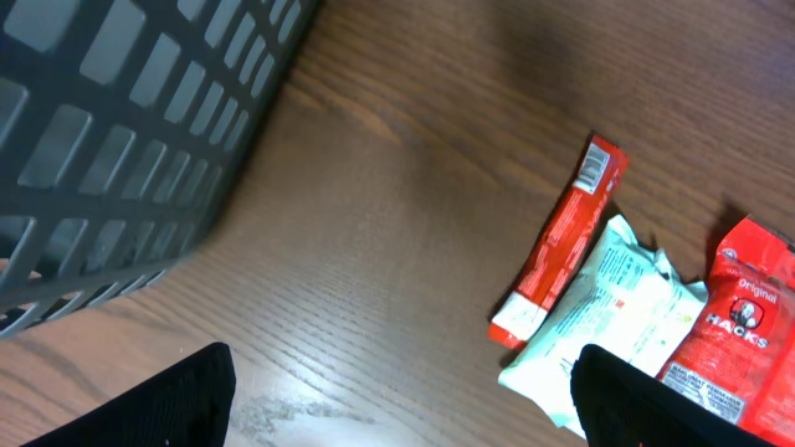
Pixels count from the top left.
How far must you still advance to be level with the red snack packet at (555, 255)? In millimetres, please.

161 millimeters

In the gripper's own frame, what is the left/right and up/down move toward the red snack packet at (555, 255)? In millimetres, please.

right 104 millimeters; down 64 millimeters

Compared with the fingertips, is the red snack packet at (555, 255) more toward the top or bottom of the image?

top

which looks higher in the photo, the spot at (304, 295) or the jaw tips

the spot at (304, 295)

